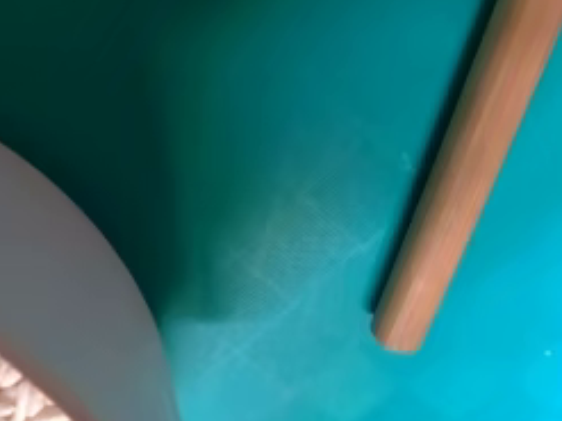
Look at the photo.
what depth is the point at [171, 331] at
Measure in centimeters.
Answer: 11.3 cm
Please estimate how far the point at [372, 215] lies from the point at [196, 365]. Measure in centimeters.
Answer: 3.7 cm
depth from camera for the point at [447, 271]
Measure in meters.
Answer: 0.111 m
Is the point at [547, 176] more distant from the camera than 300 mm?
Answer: No
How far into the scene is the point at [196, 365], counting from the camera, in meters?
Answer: 0.117 m
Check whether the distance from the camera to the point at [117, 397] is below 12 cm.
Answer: Yes
